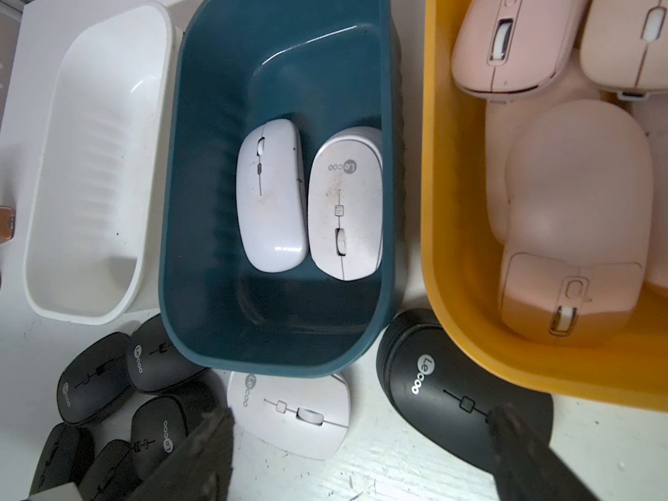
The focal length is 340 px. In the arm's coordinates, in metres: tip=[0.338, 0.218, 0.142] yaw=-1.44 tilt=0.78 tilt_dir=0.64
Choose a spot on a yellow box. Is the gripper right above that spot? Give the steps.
Yellow box: at (458, 341)
Where the gripper would land: (444, 368)
Error right in the image ≈ 0.015 m
Error up in the image ≈ 0.016 m
Image right, in the arm's axes = (cos(yaw), sin(yaw)) = (cos(-1.44), sin(-1.44)) = (0.130, -0.991)
Image up, in the arm's axes = (-sin(yaw), cos(yaw)) = (0.991, 0.130)
Move = error right × image right + error up × image up = 0.015 × (0.130, -0.991) + 0.016 × (0.991, 0.130) = (0.018, -0.013) m
Target = tip + move = (0.338, 0.218) + (0.018, -0.013) = (0.356, 0.205) m
Distance to move = √(0.018² + (-0.013)²) = 0.022 m
Lined up (within 0.02 m)? 0.022 ≥ 0.02, so no
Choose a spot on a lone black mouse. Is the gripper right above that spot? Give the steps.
Lone black mouse: at (439, 383)
Where the gripper would land: (444, 368)
Error right in the image ≈ -0.003 m
Error up in the image ≈ -0.008 m
Image right, in the arm's axes = (cos(yaw), sin(yaw)) = (cos(-1.44), sin(-1.44)) = (0.130, -0.991)
Image up, in the arm's axes = (-sin(yaw), cos(yaw)) = (0.991, 0.130)
Move = error right × image right + error up × image up = -0.003 × (0.130, -0.991) + (-0.008) × (0.991, 0.130) = (-0.008, 0.002) m
Target = tip + move = (0.338, 0.218) + (-0.008, 0.002) = (0.330, 0.220) m
Distance to move = √((-0.008)² + 0.002²) = 0.008 m
Lined up (within 0.02 m)? 0.008 < 0.02, so yes
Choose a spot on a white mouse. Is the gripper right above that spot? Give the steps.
White mouse: at (295, 411)
Where the gripper would land: (444, 368)
Error right in the image ≈ -0.096 m
Error up in the image ≈ -0.033 m
Image right, in the arm's axes = (cos(yaw), sin(yaw)) = (cos(-1.44), sin(-1.44)) = (0.130, -0.991)
Image up, in the arm's axes = (-sin(yaw), cos(yaw)) = (0.991, 0.130)
Move = error right × image right + error up × image up = -0.096 × (0.130, -0.991) + (-0.033) × (0.991, 0.130) = (-0.045, 0.091) m
Target = tip + move = (0.338, 0.218) + (-0.045, 0.091) = (0.293, 0.309) m
Distance to move = √((-0.045)² + 0.091²) = 0.102 m
Lined up (within 0.02 m)? 0.102 ≥ 0.02, so no
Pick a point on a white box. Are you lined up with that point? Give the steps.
White box: at (91, 167)
Where the gripper would land: (444, 368)
Error right in the image ≈ -0.348 m
Error up in the image ≈ 0.155 m
Image right, in the arm's axes = (cos(yaw), sin(yaw)) = (cos(-1.44), sin(-1.44)) = (0.130, -0.991)
Image up, in the arm's axes = (-sin(yaw), cos(yaw)) = (0.991, 0.130)
Move = error right × image right + error up × image up = -0.348 × (0.130, -0.991) + 0.155 × (0.991, 0.130) = (0.108, 0.365) m
Target = tip + move = (0.338, 0.218) + (0.108, 0.365) = (0.446, 0.583) m
Distance to move = √(0.108² + 0.365²) = 0.381 m
Lined up (within 0.02 m)? 0.381 ≥ 0.02, so no
